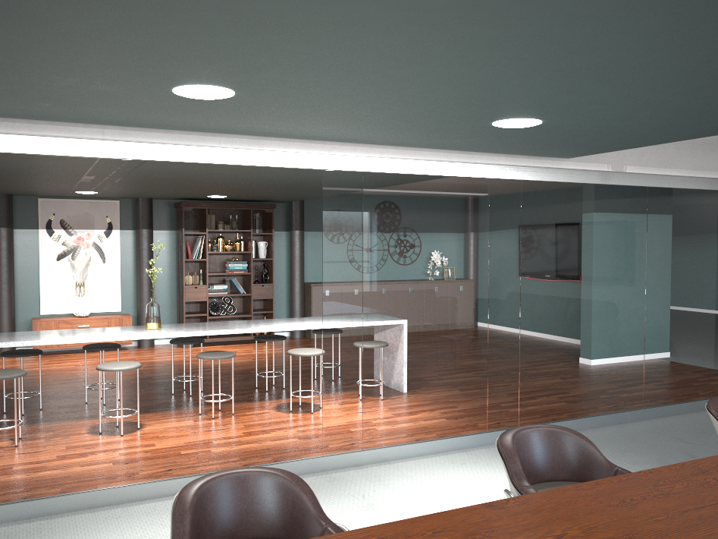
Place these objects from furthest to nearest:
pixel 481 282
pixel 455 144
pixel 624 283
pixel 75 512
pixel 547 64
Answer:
pixel 624 283 > pixel 481 282 > pixel 455 144 > pixel 75 512 > pixel 547 64

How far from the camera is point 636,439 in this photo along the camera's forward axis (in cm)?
492

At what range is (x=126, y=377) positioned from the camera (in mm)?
7105

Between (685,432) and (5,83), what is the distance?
4.98 meters

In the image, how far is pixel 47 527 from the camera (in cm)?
335

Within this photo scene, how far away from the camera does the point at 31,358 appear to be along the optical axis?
8255 millimetres

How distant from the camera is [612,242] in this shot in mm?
5238

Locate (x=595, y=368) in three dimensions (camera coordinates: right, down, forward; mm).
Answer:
(1827, 764, 5206)

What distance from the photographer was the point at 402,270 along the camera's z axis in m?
4.41

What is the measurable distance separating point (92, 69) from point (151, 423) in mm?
3577

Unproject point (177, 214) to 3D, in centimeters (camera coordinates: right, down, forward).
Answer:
(-253, -77, 938)

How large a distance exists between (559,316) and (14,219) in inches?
274

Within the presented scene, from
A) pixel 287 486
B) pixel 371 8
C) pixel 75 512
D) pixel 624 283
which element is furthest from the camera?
pixel 624 283

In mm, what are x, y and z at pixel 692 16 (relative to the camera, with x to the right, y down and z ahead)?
(893, -677, 1813)

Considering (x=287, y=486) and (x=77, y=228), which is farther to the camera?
(x=77, y=228)

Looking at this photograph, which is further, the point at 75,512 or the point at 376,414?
the point at 376,414

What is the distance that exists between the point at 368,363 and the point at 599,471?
2123mm

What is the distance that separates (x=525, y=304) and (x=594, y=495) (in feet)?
9.94

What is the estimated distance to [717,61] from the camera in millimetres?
2258

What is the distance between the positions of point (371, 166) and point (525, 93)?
5.36ft

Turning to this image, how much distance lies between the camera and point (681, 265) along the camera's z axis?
18.4ft

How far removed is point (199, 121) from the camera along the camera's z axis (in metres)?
3.35

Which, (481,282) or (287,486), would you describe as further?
(481,282)
